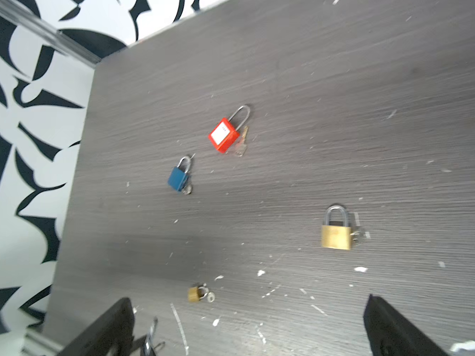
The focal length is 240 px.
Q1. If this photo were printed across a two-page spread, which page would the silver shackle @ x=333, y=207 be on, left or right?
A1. right

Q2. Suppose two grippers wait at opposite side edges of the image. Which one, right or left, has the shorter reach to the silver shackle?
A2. right

